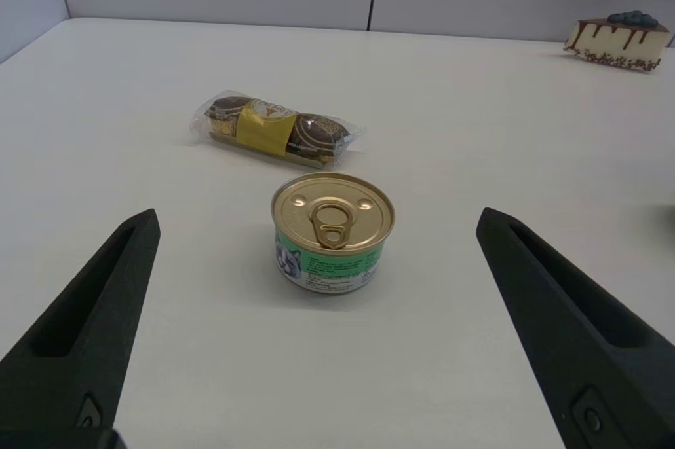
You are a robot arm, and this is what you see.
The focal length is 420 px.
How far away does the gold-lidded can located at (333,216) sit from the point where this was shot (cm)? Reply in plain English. I'd say 25.5cm.
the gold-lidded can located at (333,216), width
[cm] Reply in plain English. Around 7.0cm across.
